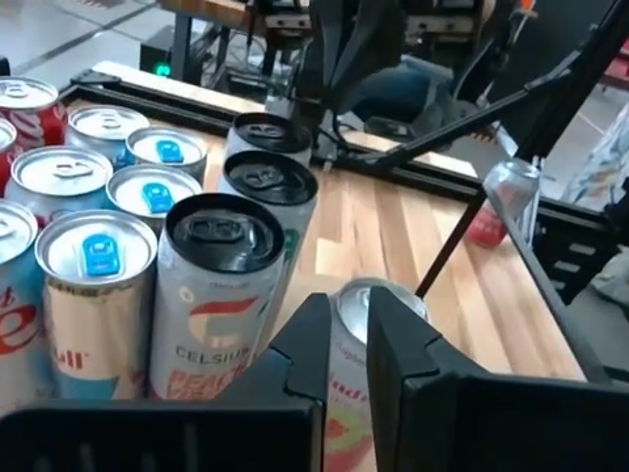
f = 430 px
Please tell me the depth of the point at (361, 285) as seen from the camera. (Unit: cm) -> 24.0
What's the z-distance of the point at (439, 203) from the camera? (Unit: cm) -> 71.8
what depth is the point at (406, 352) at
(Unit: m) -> 0.073
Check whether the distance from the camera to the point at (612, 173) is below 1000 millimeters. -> No
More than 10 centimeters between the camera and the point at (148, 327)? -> Yes
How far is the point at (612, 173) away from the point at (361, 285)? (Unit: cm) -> 283.5
